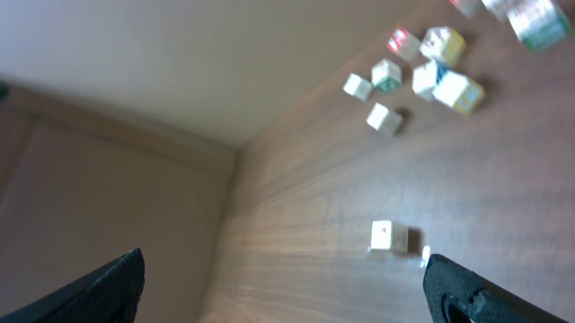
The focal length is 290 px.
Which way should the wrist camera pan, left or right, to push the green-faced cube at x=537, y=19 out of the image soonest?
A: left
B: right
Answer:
A: left
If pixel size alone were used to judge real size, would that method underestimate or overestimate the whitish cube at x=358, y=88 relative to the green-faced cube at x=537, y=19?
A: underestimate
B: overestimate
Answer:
A: underestimate
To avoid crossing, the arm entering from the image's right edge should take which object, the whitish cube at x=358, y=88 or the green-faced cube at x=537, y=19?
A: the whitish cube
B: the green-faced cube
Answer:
B: the green-faced cube
